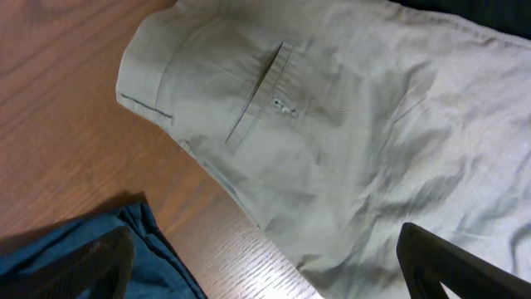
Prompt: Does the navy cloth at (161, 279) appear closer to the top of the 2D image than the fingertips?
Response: no

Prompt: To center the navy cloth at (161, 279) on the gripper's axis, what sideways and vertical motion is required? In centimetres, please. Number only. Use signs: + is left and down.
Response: (11.2, 18.1)

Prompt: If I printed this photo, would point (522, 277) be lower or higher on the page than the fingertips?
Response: lower

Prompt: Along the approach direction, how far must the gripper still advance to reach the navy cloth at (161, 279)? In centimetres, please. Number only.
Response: 13.4

